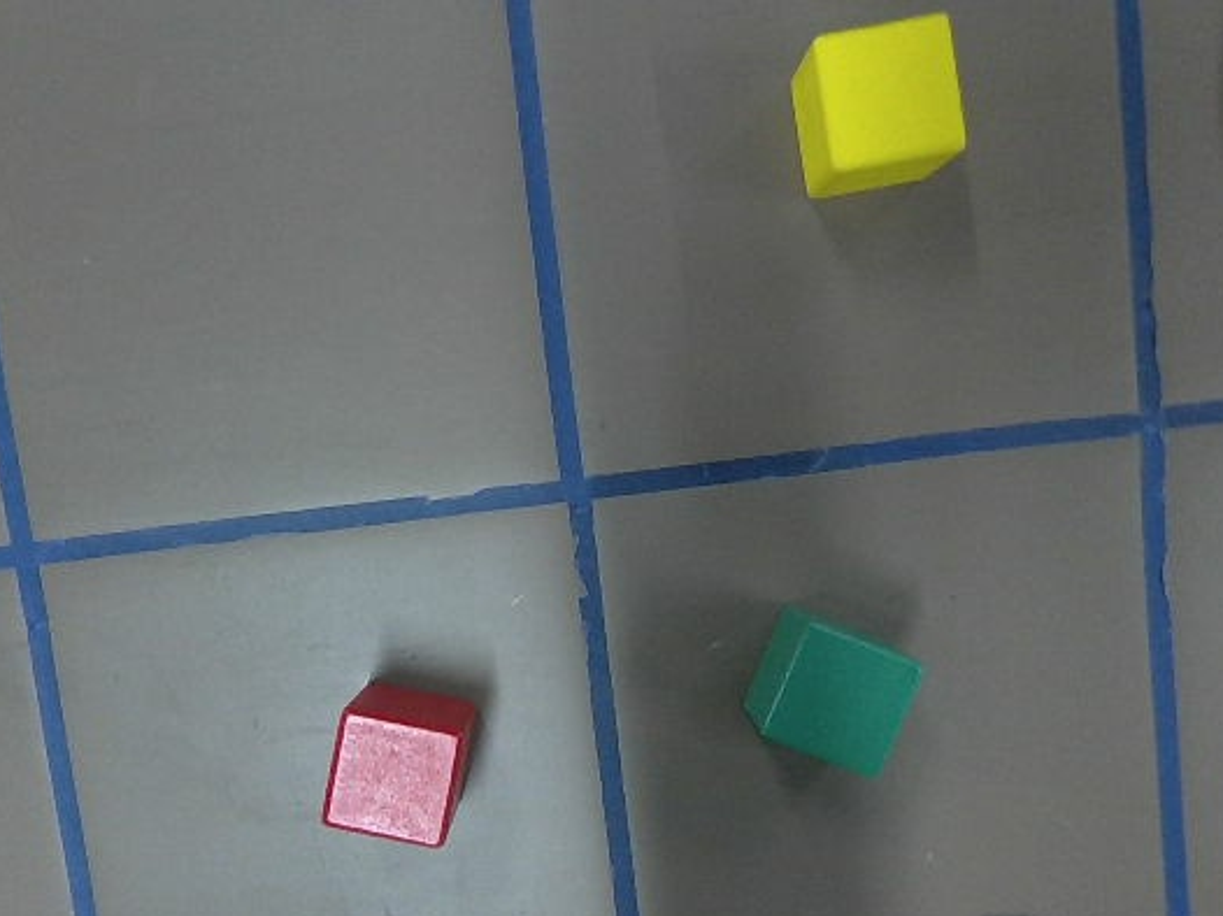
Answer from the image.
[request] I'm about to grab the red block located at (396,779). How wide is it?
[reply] About 1.9 inches.
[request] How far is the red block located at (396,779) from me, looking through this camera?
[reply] About 16.0 inches.
